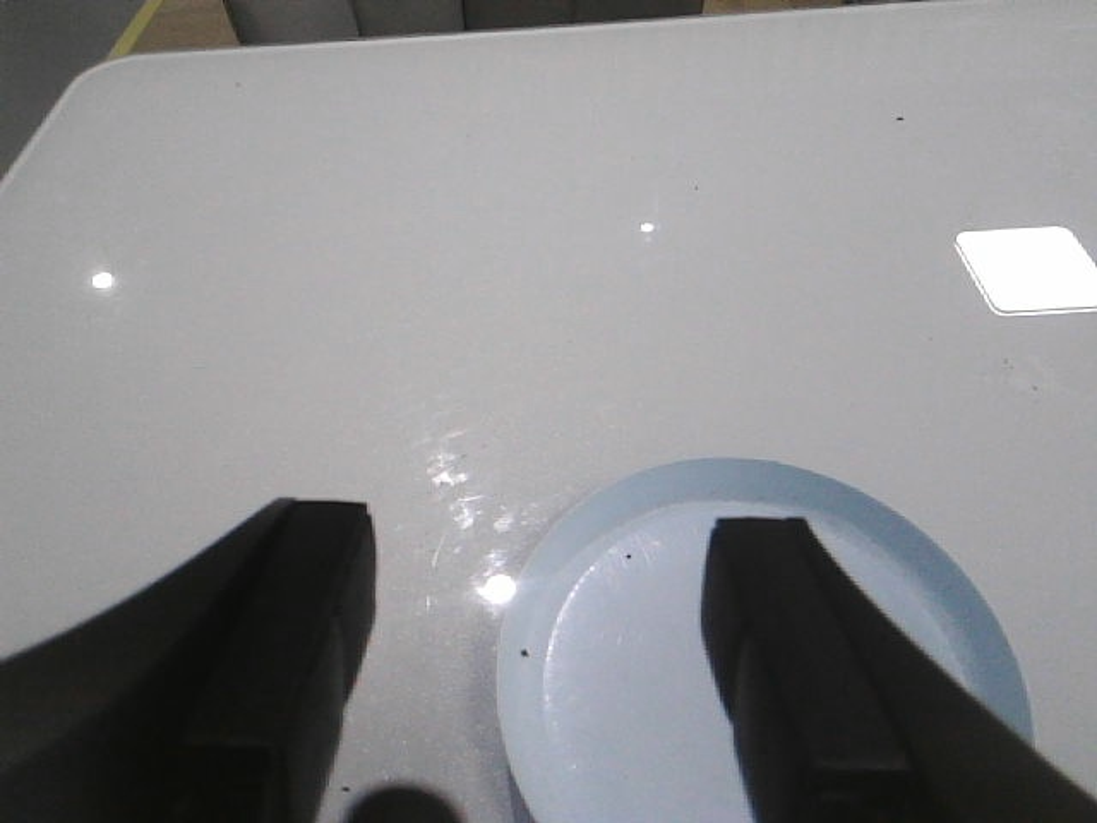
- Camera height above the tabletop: 31.5 cm
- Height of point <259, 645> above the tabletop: 23.4 cm
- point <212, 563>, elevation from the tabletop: 23.4 cm
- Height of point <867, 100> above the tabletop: 0.0 cm
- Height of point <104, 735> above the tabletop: 24.8 cm
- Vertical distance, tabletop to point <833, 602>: 22.8 cm
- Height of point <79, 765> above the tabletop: 24.9 cm
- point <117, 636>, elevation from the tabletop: 24.3 cm
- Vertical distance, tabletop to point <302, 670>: 23.5 cm
